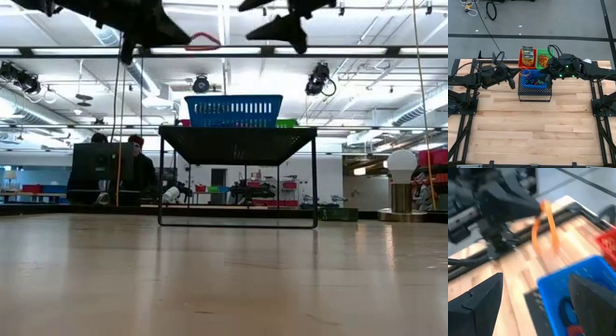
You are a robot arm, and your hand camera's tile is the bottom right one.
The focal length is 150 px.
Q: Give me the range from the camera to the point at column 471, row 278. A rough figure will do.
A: ~0.60 m.
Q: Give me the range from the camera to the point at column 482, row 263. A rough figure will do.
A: ~0.63 m.
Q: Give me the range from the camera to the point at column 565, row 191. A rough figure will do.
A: ~2.54 m.
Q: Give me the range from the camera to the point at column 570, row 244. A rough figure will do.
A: ~0.55 m.
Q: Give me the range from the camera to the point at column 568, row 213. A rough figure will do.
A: ~0.65 m.
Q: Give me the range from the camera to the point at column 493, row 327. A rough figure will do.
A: ~0.08 m.
